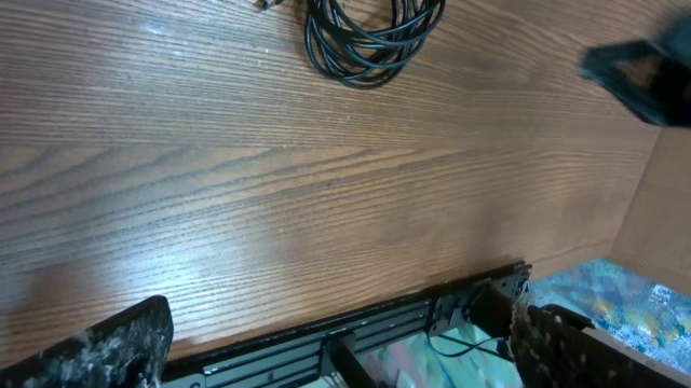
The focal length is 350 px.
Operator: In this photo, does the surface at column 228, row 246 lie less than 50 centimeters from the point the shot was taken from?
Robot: Yep
